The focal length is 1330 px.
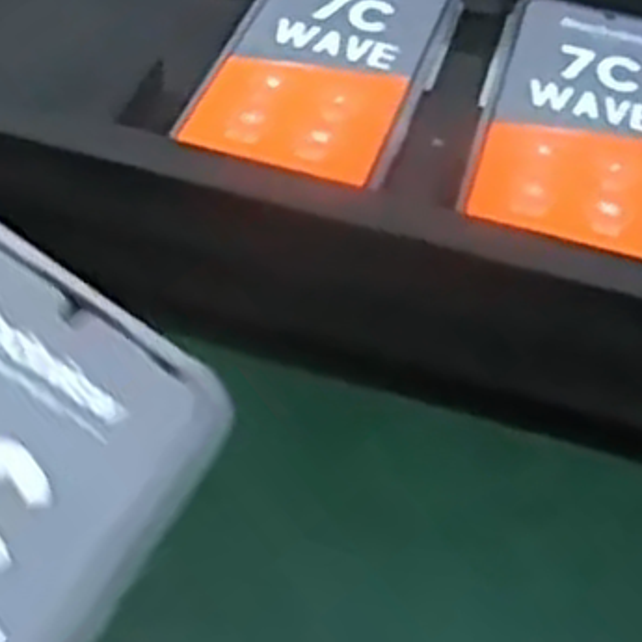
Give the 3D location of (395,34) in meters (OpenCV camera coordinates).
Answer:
(0.031, -0.118, 0.537)

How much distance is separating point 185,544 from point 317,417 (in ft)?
0.224

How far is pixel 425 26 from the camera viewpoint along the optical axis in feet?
1.782

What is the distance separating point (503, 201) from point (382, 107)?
6.8 cm

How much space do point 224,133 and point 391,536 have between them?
0.156 meters

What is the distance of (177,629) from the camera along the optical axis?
0.406 meters

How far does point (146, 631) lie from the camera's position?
40.4cm

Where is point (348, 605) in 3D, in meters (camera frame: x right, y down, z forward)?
(0.009, 0.087, 0.418)

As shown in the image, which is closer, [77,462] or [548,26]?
[77,462]

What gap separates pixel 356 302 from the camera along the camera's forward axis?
46.6cm

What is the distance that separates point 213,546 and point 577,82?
238 mm

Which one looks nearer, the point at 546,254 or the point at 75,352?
the point at 75,352

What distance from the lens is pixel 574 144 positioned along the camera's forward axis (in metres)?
0.497

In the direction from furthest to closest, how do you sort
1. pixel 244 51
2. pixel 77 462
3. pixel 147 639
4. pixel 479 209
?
1. pixel 244 51
2. pixel 479 209
3. pixel 147 639
4. pixel 77 462

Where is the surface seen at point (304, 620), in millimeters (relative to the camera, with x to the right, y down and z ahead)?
(-5, 91, 414)

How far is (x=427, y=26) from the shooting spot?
1.782 feet

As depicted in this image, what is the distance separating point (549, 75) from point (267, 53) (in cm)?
11.3

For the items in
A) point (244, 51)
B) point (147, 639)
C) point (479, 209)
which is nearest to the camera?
point (147, 639)

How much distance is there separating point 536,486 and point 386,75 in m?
0.168

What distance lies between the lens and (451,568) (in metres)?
0.435

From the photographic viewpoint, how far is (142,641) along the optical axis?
1.323 ft

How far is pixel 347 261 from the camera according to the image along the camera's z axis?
454 mm

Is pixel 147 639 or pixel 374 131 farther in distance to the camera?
pixel 374 131
